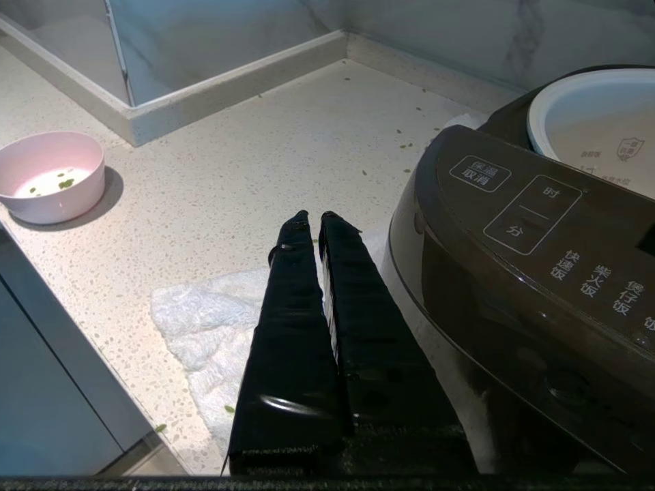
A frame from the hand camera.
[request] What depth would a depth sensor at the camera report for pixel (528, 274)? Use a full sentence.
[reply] Relative to the camera, pixel (528, 274) sits at a depth of 158 mm.
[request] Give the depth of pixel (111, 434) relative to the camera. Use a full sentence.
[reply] The distance from the camera to pixel (111, 434) is 861 mm.
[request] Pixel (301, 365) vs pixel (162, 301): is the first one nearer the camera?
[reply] Yes
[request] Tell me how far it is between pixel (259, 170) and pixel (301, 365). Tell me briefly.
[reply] Straight-line distance, pixel (259, 170) to pixel (301, 365): 443 mm.
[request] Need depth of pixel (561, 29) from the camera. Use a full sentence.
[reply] Looking through the camera, pixel (561, 29) is about 543 mm away.
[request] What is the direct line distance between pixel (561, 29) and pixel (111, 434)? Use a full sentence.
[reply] The Euclidean distance from pixel (561, 29) to pixel (111, 434) measures 1018 mm.
